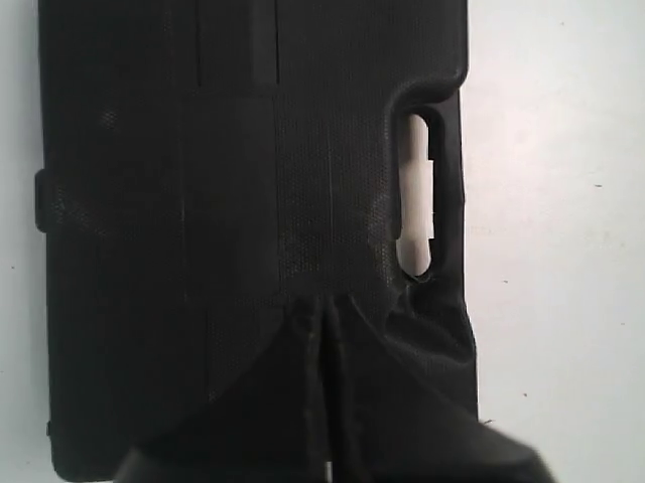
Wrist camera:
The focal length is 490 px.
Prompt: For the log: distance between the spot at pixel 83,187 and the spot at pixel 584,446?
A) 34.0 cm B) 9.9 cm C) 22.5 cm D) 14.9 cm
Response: A) 34.0 cm

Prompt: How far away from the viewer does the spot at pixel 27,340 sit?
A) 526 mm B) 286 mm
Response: B) 286 mm

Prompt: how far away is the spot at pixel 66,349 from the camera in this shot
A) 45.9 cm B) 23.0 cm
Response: B) 23.0 cm

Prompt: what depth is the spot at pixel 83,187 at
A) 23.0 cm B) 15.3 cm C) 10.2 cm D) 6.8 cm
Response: A) 23.0 cm

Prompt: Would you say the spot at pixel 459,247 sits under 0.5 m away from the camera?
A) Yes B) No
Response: A) Yes

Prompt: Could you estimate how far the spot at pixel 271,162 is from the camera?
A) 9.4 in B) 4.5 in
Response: A) 9.4 in

